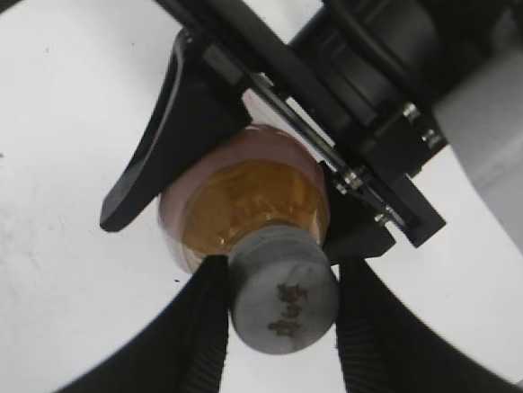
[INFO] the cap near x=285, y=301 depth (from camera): 104 mm
